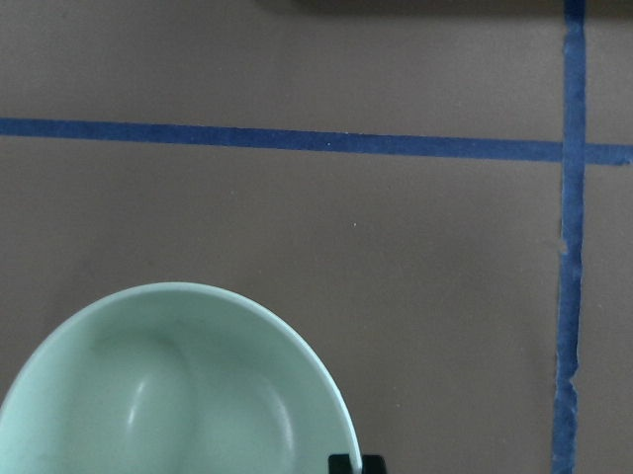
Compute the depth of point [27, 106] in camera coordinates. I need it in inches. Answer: About 9.7 in.
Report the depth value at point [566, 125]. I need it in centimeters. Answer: It's about 21.2 cm away.
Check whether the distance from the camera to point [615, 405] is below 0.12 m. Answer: No
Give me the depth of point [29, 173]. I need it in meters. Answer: Maybe 0.242 m.
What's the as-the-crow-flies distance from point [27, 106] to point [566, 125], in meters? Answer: approx 0.275 m
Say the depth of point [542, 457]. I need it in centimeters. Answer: Approximately 19.6 cm.
